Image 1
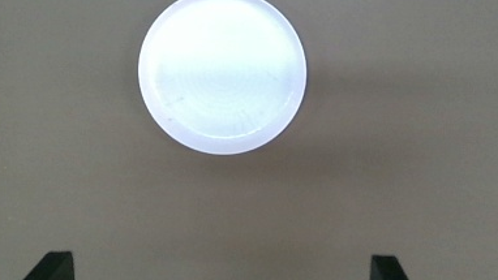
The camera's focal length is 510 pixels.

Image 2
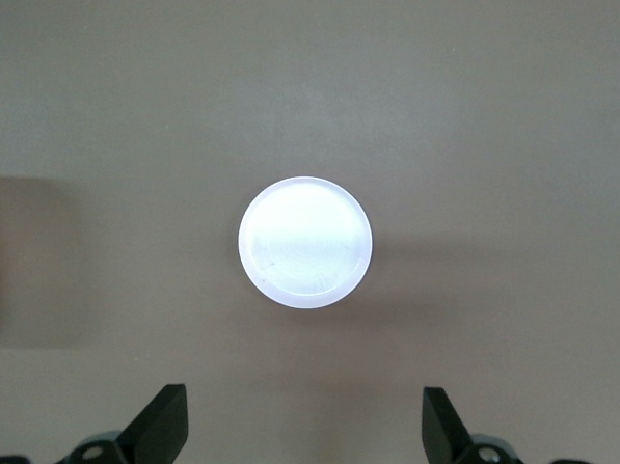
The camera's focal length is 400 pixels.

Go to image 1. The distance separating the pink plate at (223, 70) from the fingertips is 414 mm.
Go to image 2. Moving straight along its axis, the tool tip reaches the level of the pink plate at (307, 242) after 412 mm.
